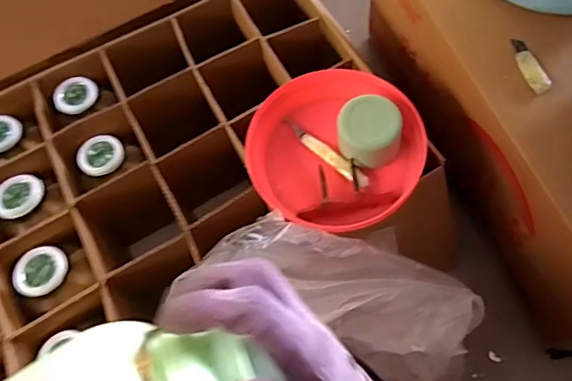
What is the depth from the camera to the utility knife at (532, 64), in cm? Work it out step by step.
Edge pixels: (511, 39), (546, 92)
Real size across the line of sight ≈ 8.6 cm
Size in the image = √((546 − 511)² + (92 − 39)²) = 64 px
Focal length ≈ 490 px
Distance from the camera = focal length × real size / size in the image = 490 × 8.6 / 64 = 65.8 cm
